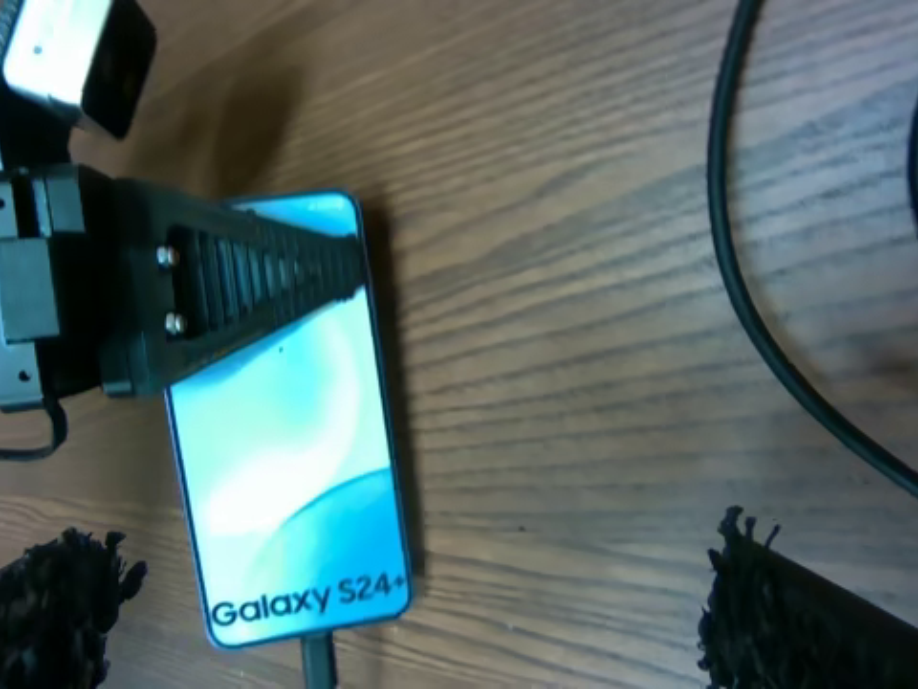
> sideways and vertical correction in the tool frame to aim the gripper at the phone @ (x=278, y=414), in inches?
2.0 inches to the left, then 1.8 inches down
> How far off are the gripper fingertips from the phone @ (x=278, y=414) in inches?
5.5 inches
